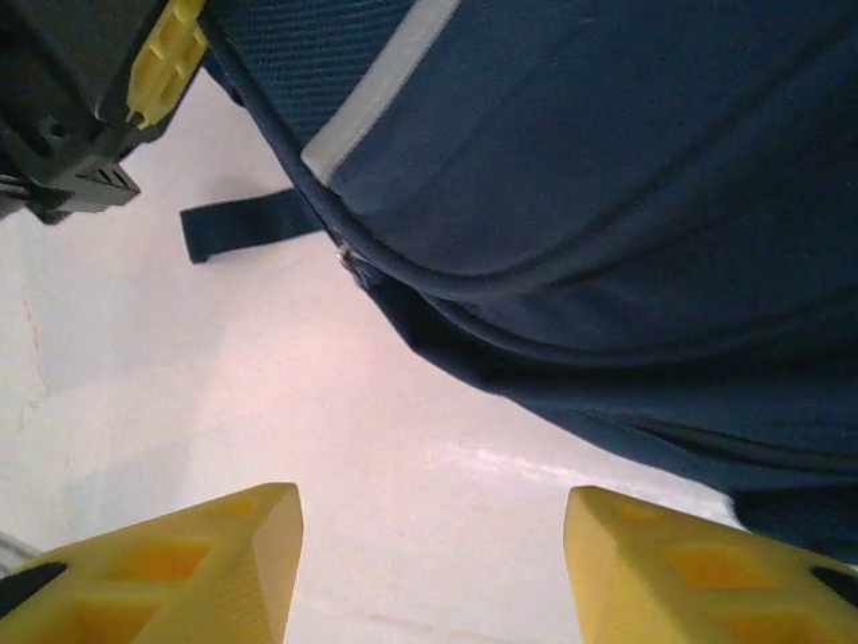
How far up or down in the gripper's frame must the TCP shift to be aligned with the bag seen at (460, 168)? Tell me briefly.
Move 51 mm up.

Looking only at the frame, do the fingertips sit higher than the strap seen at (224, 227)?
No.

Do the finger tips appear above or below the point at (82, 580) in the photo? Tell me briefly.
In the photo, the finger tips are above the point at (82, 580).

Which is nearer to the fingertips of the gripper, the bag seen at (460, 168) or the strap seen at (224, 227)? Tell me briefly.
the bag

